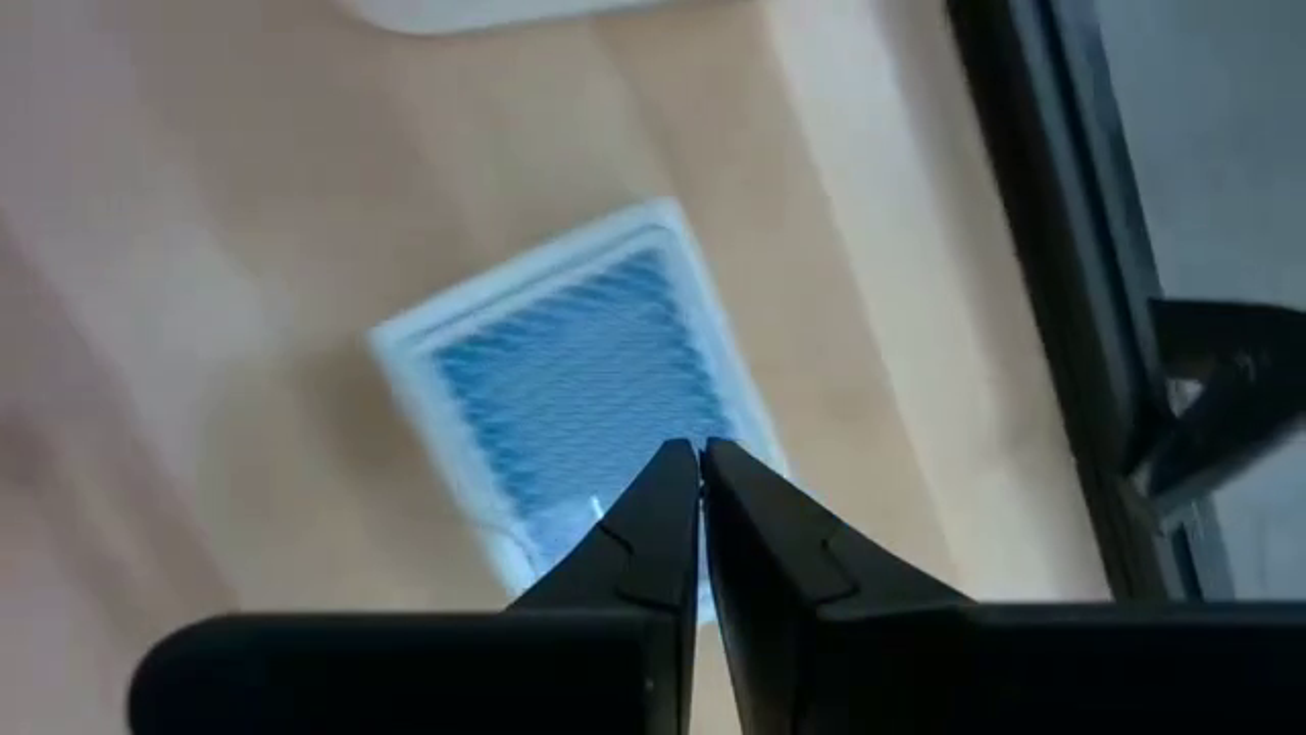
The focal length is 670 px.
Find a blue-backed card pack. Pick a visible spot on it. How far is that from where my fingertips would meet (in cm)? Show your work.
Where the fingertips would meet: at (713, 476), depth ≈ 10.9 cm
Blue-backed card pack: at (582, 388), depth ≈ 16.3 cm
Ahead = object depth - fingertip depth = 16.3 - 10.9 = 5.4 cm
Right of the fingertips ≈ -2.7 cm
Down from the fingertips ≈ -1.2 cm
Total distance = √(ahead² + right² + down²) = √(5.4² + (-2.7)² + (-1.2)²) = 6.2 cm
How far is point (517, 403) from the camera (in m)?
0.158
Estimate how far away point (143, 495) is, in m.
0.138
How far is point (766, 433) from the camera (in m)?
0.182
